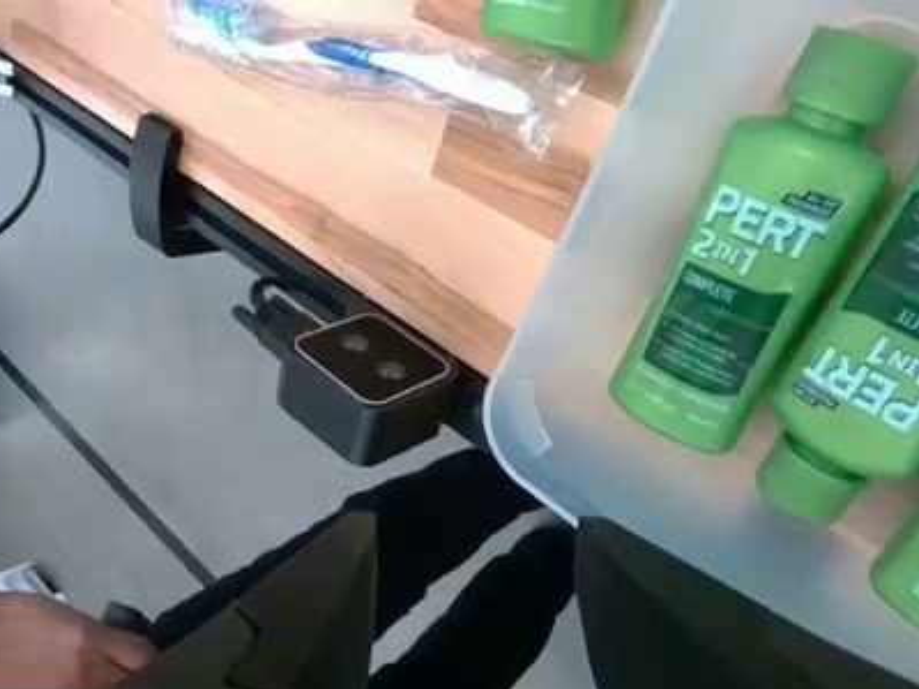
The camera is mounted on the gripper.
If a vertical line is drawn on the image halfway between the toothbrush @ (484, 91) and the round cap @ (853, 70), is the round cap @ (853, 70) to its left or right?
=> right
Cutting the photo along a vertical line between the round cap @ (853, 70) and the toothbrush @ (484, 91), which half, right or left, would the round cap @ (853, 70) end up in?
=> right
